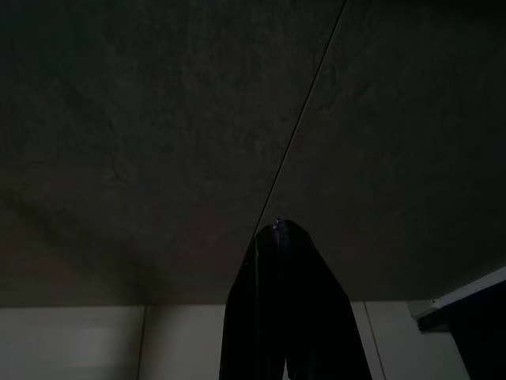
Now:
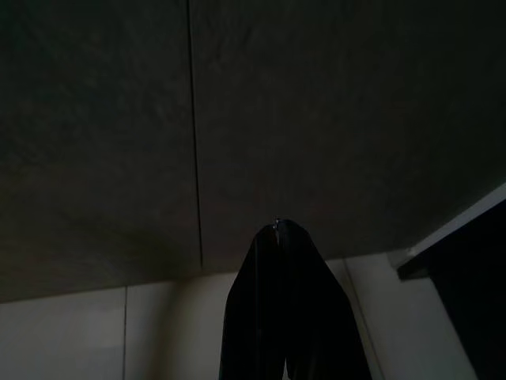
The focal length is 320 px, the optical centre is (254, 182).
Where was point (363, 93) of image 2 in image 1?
[444, 149]
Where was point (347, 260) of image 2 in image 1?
[367, 304]
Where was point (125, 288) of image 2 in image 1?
[142, 307]
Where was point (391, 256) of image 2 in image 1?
[412, 305]
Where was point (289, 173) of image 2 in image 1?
[349, 215]
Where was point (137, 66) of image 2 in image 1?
[254, 103]
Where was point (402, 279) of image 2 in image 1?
[422, 331]
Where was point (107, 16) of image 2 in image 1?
[247, 58]
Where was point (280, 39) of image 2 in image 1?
[389, 94]
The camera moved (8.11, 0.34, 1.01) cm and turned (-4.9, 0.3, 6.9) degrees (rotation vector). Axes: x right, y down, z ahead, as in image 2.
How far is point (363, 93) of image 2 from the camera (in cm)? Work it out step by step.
Match in image 1: (444, 149)
Lens distortion: small
Without the rotation = (444, 149) rotated by (4.9, -0.3, -6.9) degrees = (438, 98)
Disparity in x = 438 − 363 = 75 px
Pixels from centre = 438 − 254 = 184 px
Depth = (focal length × move right − pixels from centre × move ahead) / disparity = (320 × 8.11 − 184 × 1.01) / 75 = (2595.2 − 185.84) / 75 = 2409.36 / 75 = 32.1 cm
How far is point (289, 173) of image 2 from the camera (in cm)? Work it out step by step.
Match in image 1: (349, 215)
Lens distortion: small
Without the rotation = (349, 215) rotated by (4.9, -0.3, -6.9) degrees = (348, 176)
Disparity in x = 348 − 289 = 59 px
Pixels from centre = 348 − 254 = 94 px
Depth = (focal length × move right − pixels from centre × move ahead) / disparity = (320 × 8.11 − 94 × 1.01) / 59 = (2595.2 − 94.94) / 59 = 2500.26 / 59 = 42.4 cm
